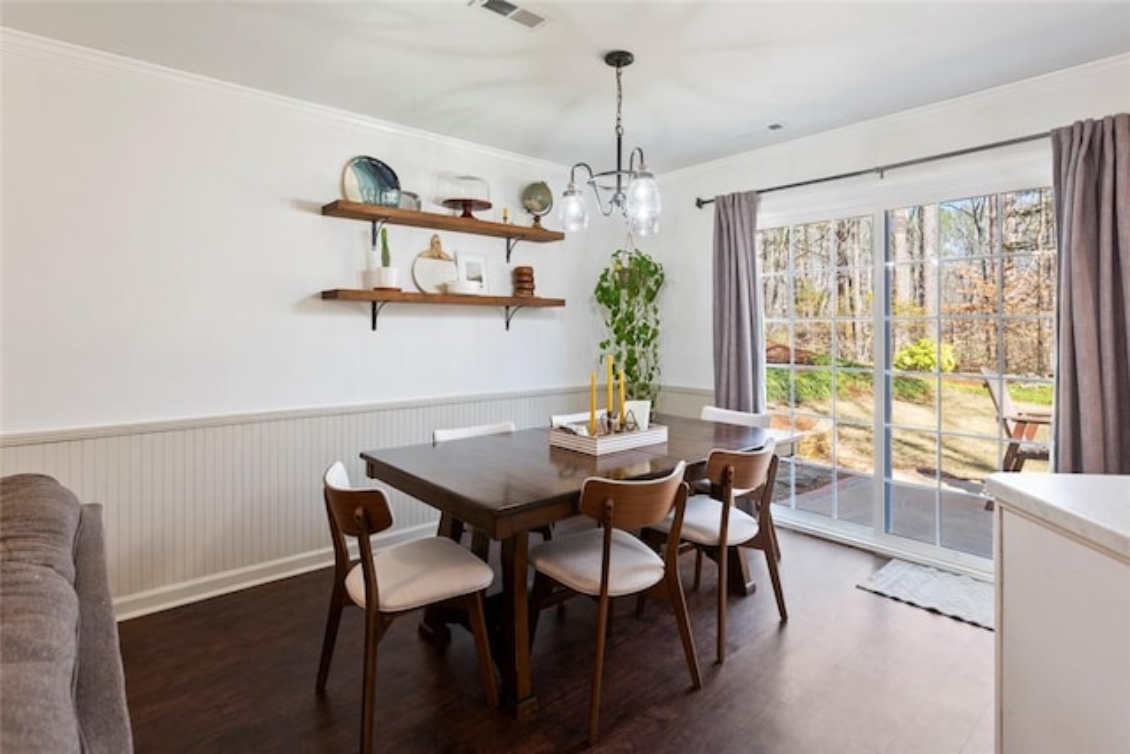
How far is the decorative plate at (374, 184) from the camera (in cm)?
342.0
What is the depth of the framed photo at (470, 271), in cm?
392.9
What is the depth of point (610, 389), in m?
2.627
